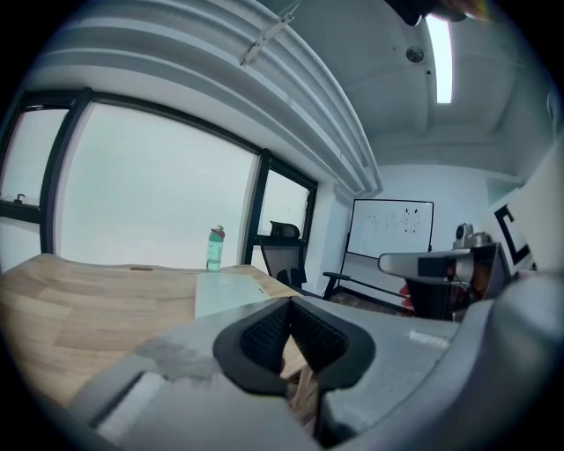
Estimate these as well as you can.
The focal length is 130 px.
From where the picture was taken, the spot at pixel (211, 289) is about 15.8 in away.
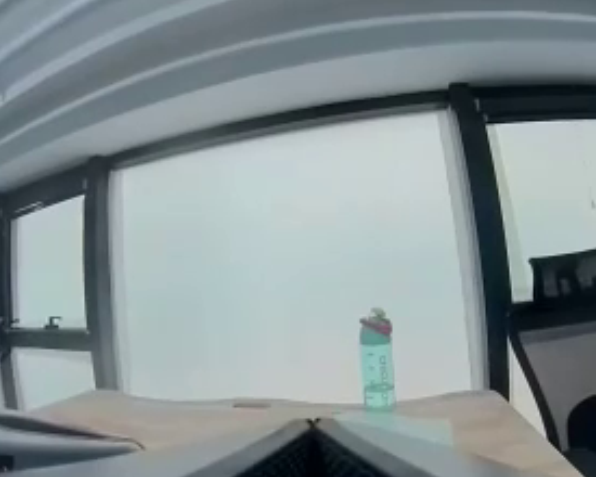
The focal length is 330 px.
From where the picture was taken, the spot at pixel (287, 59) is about 39.9 in away.
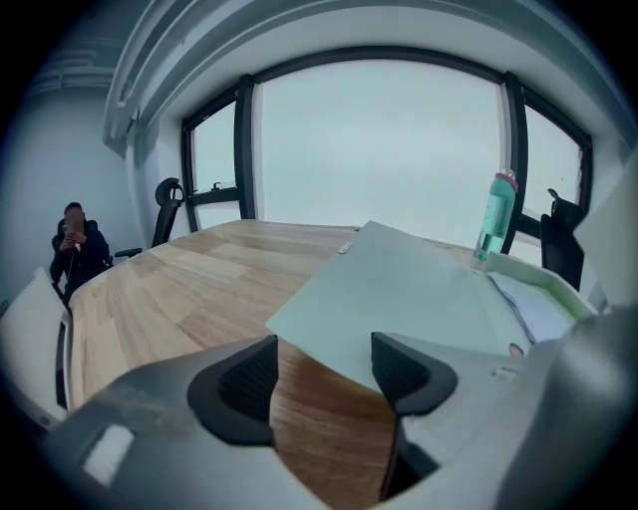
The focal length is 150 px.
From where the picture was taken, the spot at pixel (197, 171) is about 44.3 in away.
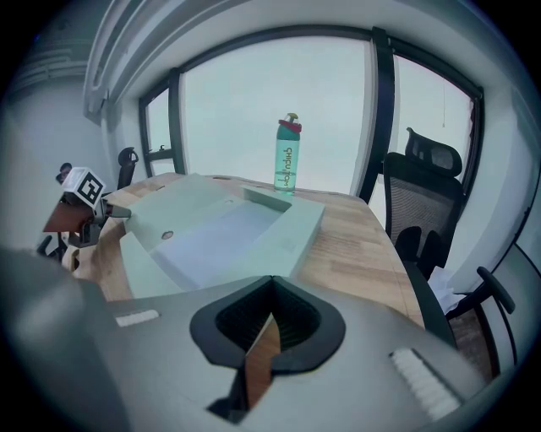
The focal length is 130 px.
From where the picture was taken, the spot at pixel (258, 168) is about 36.0 in away.
